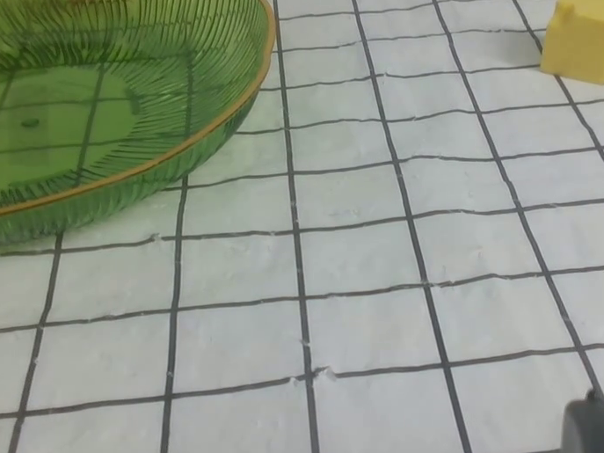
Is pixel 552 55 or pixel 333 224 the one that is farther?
pixel 552 55

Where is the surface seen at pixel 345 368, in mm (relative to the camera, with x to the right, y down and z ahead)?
(15, 49, 272)

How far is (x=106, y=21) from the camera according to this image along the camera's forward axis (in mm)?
464

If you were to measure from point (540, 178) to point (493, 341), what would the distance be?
0.330ft

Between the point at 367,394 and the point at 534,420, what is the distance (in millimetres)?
55

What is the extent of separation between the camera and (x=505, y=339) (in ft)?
0.903

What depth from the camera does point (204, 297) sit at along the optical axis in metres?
0.304

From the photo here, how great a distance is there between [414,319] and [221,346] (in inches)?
2.74

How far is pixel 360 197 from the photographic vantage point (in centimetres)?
34.4

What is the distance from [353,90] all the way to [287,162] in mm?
69

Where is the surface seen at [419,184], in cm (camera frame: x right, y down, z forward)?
(5.2, -1.9, 34.8)

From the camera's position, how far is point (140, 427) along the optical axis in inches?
10.25

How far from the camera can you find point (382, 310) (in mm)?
291

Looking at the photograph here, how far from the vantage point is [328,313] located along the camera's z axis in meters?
0.292

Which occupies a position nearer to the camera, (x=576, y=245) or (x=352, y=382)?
(x=352, y=382)

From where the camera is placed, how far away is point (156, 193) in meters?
0.356

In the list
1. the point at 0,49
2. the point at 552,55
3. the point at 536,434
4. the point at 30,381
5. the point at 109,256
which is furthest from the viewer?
the point at 0,49

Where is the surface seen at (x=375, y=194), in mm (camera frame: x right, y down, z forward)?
(32, -14, 345)

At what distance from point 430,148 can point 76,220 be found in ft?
0.521

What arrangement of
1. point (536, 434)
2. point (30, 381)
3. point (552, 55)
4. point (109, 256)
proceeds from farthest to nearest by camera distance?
point (552, 55) → point (109, 256) → point (30, 381) → point (536, 434)

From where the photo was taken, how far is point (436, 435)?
24.7cm

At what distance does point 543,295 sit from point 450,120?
4.88 inches

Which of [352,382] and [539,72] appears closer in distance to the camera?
[352,382]
